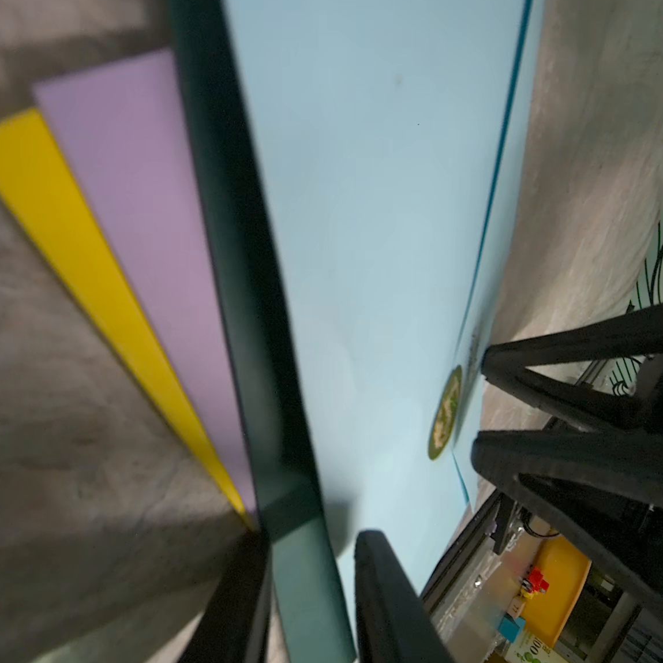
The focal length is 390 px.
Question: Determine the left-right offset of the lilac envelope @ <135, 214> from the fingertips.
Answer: Left by 24 mm.

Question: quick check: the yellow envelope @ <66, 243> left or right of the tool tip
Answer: Left.

